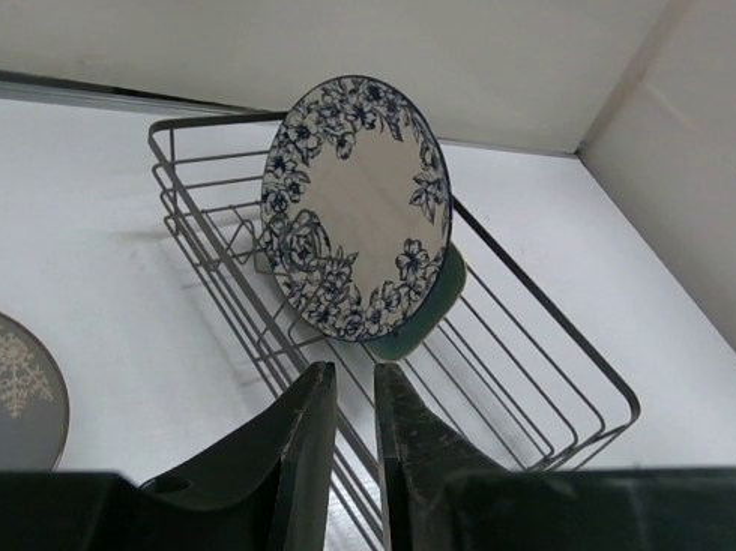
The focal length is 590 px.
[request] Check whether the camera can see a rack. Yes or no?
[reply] Yes
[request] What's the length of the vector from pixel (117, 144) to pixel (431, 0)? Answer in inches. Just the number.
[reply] 16.6
